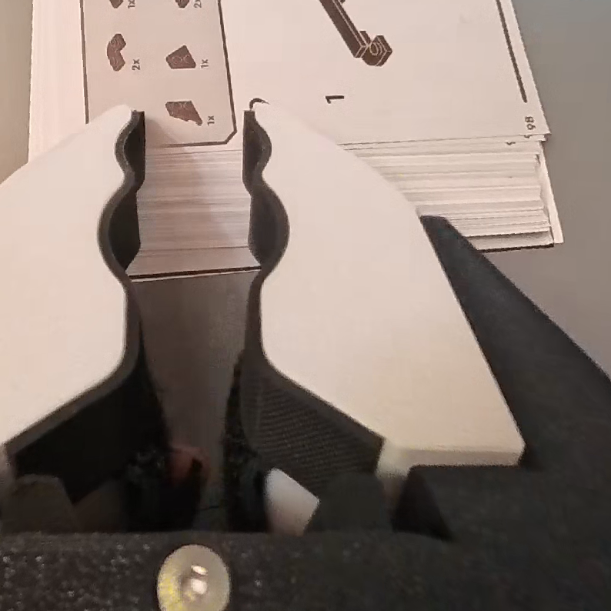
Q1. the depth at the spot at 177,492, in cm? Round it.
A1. approx. 14 cm

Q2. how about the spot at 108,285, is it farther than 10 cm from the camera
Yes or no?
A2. no

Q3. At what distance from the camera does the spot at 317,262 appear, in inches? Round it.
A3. approx. 3 in

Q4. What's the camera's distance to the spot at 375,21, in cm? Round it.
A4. approx. 16 cm

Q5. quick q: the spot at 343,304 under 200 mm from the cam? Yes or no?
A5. yes

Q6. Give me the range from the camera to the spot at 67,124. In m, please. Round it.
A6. approx. 0.13 m

